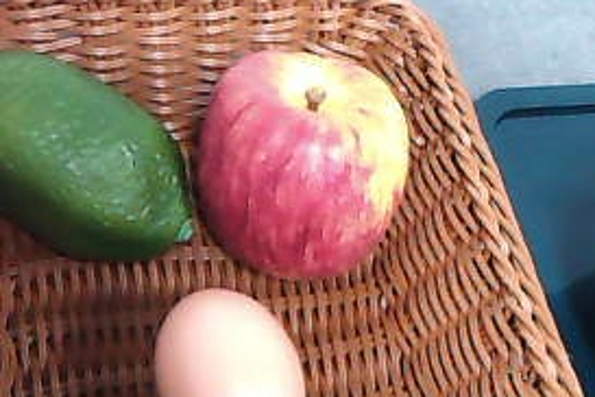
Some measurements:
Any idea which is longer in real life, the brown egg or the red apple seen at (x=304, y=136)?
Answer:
The red apple.
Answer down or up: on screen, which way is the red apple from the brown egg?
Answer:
Up.
